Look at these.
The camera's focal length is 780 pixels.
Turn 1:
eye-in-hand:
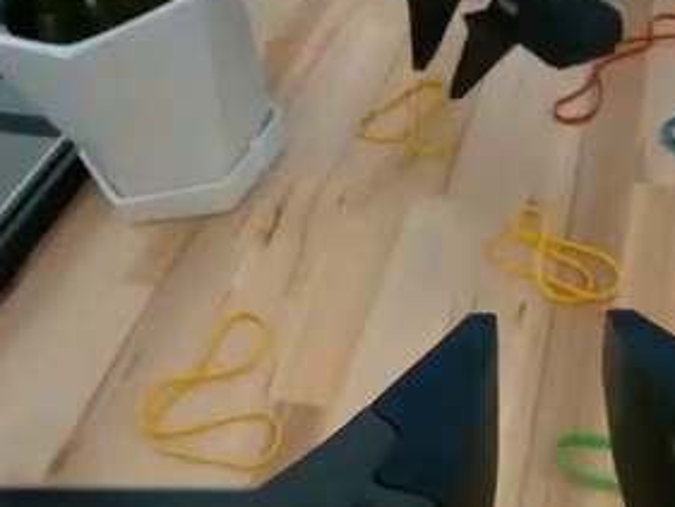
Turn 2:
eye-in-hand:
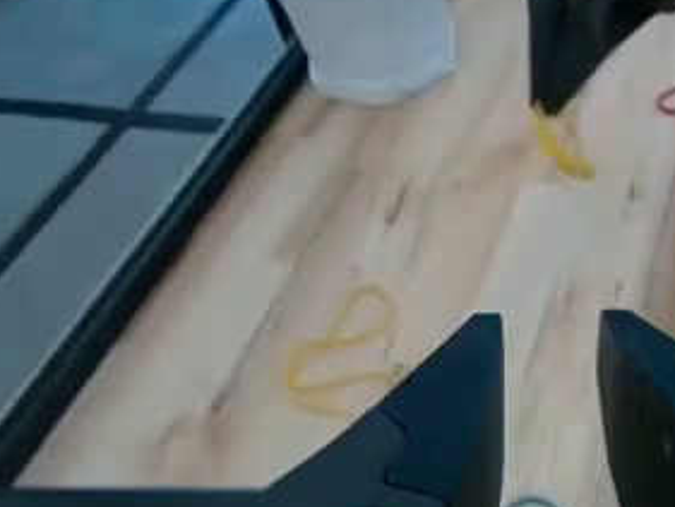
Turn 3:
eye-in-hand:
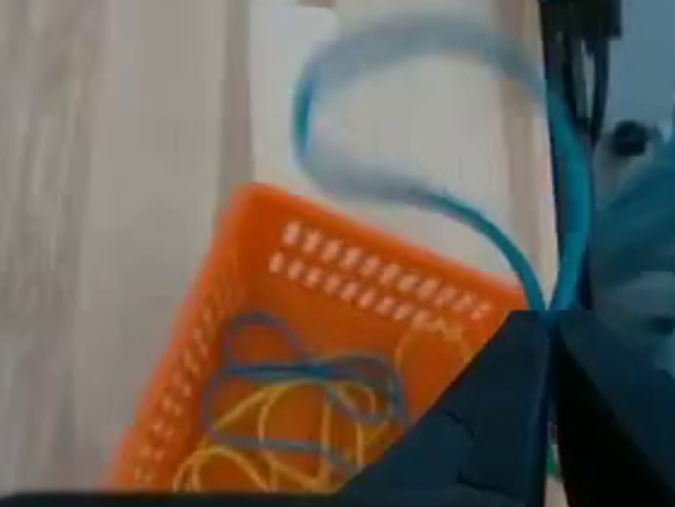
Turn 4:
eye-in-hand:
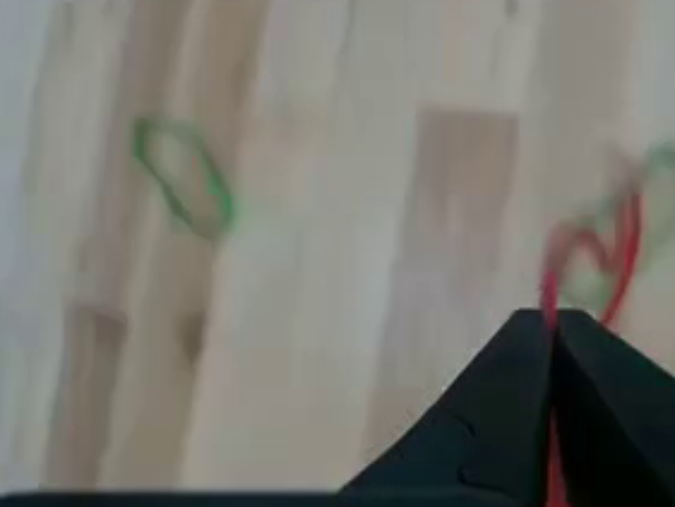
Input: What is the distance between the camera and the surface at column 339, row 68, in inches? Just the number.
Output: 14.2
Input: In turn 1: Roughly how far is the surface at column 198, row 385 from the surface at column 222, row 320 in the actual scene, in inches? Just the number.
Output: 1.6
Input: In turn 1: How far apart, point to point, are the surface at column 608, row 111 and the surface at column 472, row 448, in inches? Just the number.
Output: 18.4
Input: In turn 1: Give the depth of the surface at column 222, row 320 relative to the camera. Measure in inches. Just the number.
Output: 17.7
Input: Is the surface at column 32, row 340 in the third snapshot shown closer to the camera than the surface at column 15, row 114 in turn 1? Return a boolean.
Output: true
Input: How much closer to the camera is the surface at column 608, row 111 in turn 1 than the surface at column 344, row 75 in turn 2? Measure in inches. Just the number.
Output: 4.5
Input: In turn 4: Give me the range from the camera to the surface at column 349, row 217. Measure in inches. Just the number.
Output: 13.9
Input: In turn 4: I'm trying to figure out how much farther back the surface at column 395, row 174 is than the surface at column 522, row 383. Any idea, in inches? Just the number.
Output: 10.4
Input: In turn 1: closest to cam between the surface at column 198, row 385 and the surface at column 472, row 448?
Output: surface at column 472, row 448
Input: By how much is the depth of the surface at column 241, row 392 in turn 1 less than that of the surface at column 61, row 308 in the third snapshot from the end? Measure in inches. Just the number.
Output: 58.0
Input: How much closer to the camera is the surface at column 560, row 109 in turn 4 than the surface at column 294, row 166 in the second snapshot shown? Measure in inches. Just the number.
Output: 11.2
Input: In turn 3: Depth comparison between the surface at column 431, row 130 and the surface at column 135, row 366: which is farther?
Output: surface at column 431, row 130
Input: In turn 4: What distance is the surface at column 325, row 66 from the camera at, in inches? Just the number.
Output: 14.4
